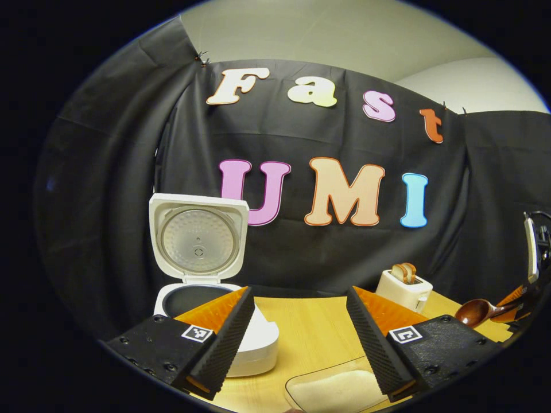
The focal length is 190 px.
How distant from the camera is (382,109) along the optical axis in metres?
0.670

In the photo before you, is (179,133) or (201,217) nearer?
(201,217)

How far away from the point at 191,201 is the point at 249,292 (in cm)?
29.6

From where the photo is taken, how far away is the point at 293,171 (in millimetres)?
716

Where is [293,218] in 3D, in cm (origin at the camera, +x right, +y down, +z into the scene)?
(7.2, 5.4, 73.0)

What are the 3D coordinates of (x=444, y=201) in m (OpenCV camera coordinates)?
(0.862, -0.037, 0.648)

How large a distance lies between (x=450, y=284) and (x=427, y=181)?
0.753m

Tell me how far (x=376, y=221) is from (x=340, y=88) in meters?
0.750

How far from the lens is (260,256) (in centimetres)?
75.2

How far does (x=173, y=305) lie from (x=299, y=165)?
681 mm

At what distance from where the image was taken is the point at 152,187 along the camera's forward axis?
0.661 m

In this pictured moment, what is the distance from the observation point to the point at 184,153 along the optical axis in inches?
28.43

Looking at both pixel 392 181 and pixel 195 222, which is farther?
pixel 392 181

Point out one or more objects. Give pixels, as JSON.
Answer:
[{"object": "tray", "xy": [337, 390]}, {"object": "spoon", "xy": [474, 311]}]

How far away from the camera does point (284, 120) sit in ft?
2.331

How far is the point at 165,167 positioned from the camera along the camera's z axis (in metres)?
0.674

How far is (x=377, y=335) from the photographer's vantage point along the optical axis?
0.061 m
